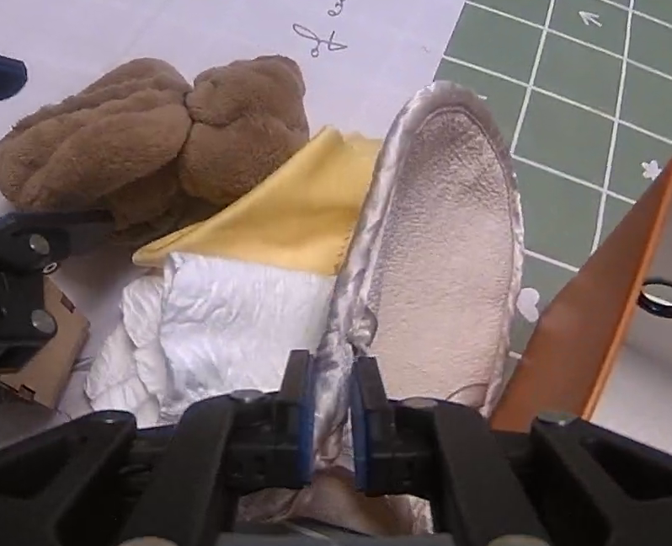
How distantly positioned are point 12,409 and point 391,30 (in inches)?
10.24

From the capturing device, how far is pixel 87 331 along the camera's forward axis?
0.24 meters

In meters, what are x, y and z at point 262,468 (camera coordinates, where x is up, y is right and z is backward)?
(-0.029, -0.011, -0.090)

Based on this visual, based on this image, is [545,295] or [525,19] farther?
[525,19]

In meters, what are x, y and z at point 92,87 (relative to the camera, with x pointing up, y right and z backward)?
(0.083, -0.111, -0.263)

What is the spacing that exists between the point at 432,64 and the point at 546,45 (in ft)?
0.23

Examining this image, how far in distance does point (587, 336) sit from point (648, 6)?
286mm

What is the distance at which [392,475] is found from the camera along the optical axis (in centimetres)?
9.4

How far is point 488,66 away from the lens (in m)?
0.31

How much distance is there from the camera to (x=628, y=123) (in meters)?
0.30

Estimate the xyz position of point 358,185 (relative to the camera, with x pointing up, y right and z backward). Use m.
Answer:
(0.031, 0.008, -0.222)

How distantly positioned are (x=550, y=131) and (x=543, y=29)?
7.2cm

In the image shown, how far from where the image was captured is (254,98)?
0.21 meters

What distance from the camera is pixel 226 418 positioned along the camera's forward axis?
0.304 feet

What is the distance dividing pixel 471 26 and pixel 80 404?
27.0 centimetres

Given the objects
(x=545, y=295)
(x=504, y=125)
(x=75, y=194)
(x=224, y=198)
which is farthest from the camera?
(x=504, y=125)

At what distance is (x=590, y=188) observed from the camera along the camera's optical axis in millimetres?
280

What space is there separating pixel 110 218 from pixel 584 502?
0.596 ft

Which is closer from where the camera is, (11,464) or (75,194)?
(11,464)

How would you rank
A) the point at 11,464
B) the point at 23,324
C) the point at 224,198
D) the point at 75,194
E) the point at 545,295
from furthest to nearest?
the point at 545,295, the point at 224,198, the point at 75,194, the point at 23,324, the point at 11,464

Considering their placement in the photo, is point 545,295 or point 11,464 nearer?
point 11,464

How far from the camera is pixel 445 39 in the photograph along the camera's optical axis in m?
0.31

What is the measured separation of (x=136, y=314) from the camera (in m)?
0.21
